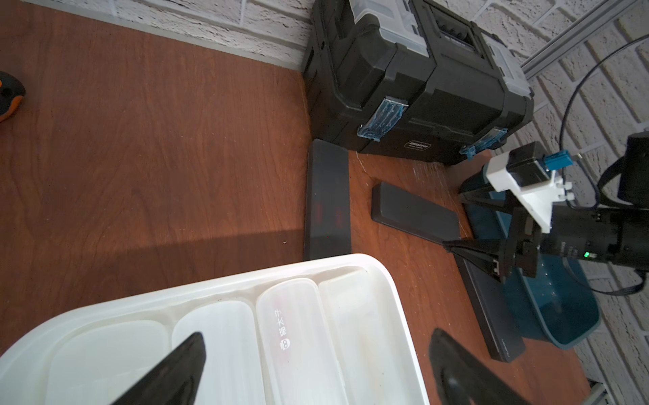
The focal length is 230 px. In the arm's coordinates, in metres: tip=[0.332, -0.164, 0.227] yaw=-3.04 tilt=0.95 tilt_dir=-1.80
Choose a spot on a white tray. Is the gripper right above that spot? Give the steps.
White tray: pixel (154, 302)
Spot straight below the gripper: (253, 324)
Error right in the picture ≈ -0.088 m
Error up in the picture ≈ 0.018 m
Picture right, in the arm's axes = (cos(yaw), sin(yaw)) = (cos(-3.04), sin(-3.04)) = (-0.995, -0.101)
Picture up, in the arm's axes = (-sin(yaw), cos(yaw)) = (0.101, -0.995)
Move = error right × picture right + error up × picture up = -0.088 × (-0.995, -0.101) + 0.018 × (0.101, -0.995) = (0.089, -0.009) m
New position = tip + move = (0.332, -0.164) + (0.089, -0.009) = (0.421, -0.173) m
Distance to move = √(0.089² + (-0.009)²) = 0.089 m
Lined up (within 0.02 m)? 0.089 ≥ 0.02, so no
